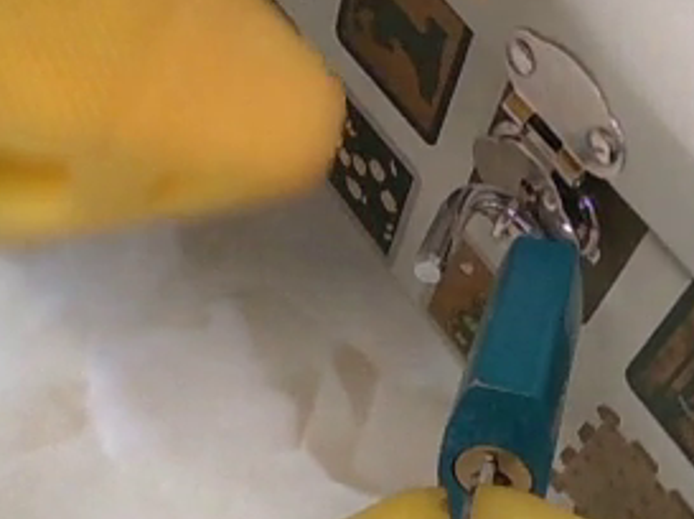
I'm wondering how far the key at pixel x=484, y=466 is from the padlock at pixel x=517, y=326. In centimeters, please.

1.5

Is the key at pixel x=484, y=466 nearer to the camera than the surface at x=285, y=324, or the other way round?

key at pixel x=484, y=466

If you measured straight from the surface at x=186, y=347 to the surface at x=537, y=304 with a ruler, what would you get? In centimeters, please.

8.6

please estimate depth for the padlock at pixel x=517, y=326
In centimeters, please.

10.3

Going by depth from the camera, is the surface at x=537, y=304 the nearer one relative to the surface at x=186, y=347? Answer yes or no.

yes

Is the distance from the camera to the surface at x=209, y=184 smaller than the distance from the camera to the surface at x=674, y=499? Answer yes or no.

yes

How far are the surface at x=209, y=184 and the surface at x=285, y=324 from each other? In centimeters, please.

9.1

